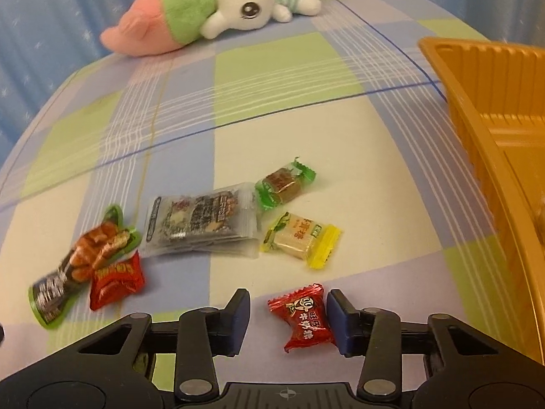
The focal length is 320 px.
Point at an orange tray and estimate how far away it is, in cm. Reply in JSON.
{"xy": [529, 112], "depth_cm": 21.7}
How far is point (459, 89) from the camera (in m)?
0.161
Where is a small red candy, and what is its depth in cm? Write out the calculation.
Location: (303, 309)
Endpoints: (294, 291), (305, 347)
Apparent span = √((305 - 294)² + (347 - 291)²) = 57 px
Physical span ≈ 3.0 cm
Distance = focal length × physical span / apparent span = 320 × 3.0 / 57 = 16.8 cm
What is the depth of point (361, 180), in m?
0.217
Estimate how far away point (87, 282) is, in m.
0.211
